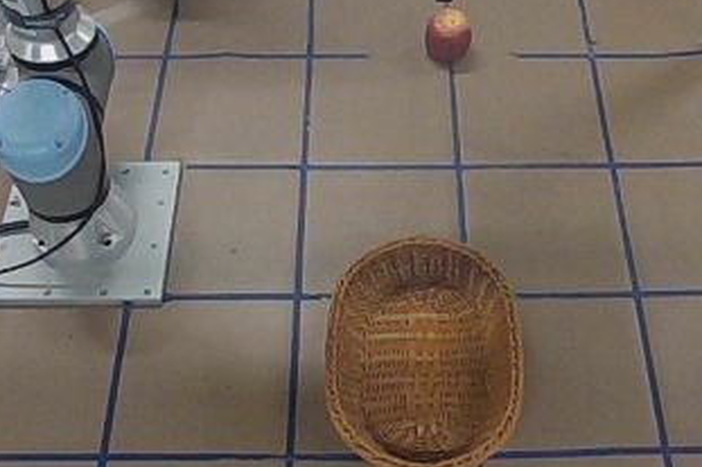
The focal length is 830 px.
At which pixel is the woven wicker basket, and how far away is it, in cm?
(425, 364), 110.6 cm
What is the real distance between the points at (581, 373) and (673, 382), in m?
0.123
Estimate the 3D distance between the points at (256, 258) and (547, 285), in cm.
42.3
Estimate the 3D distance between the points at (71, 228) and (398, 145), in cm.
51.3
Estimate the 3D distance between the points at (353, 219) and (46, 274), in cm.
44.9
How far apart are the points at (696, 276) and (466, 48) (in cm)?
53.7
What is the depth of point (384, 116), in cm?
135.6
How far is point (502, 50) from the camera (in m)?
1.429
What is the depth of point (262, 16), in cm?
147.4
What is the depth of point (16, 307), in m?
1.172
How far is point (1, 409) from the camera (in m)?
1.097
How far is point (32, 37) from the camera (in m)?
1.041
